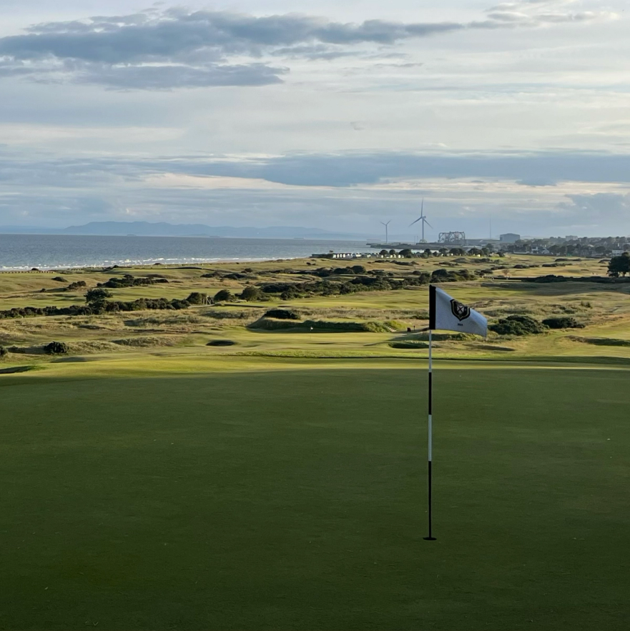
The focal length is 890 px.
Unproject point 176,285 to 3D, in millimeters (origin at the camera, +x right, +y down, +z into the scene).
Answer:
(-12135, -2627, 77625)

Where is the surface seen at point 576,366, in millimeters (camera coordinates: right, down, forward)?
(7636, 1481, 25891)

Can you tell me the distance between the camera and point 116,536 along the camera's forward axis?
888cm

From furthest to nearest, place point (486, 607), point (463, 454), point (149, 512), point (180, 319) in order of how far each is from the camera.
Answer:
point (180, 319) > point (463, 454) > point (149, 512) > point (486, 607)

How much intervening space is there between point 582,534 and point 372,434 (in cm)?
503

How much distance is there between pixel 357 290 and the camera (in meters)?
74.6

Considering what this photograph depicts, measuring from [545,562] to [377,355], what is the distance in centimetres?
1962

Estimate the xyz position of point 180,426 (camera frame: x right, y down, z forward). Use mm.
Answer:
(-2108, 1738, 13914)

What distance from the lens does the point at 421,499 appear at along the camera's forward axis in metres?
10.3

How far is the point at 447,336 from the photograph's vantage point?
3831 centimetres

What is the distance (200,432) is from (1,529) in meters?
4.70

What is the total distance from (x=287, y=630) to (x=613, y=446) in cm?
788

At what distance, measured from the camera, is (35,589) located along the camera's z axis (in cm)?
752

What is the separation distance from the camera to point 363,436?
13.6m

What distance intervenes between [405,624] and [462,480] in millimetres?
4383

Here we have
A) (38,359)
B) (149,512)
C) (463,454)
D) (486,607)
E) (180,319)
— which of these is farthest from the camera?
(180,319)

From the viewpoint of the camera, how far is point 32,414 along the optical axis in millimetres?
14797

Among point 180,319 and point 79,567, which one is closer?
point 79,567

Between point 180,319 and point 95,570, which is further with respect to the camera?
point 180,319

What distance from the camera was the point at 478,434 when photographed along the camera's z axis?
548 inches

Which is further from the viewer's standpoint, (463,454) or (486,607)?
(463,454)

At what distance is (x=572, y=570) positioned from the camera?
8117mm

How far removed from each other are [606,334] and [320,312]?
1590cm
